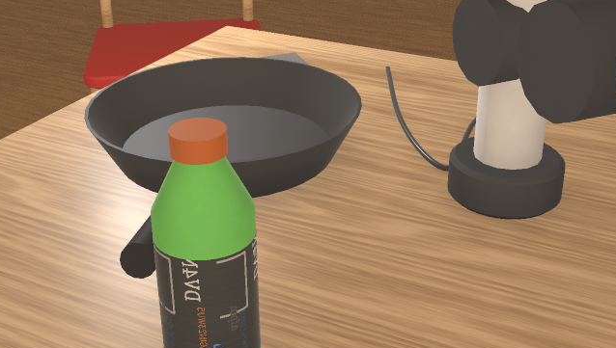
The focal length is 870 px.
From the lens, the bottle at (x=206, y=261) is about 445mm away.
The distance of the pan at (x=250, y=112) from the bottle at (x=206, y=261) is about 408mm.
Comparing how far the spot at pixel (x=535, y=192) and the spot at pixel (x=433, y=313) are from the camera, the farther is the spot at pixel (x=535, y=192).
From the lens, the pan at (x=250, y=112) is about 839mm away.
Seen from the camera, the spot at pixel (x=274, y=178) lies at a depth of 681mm.
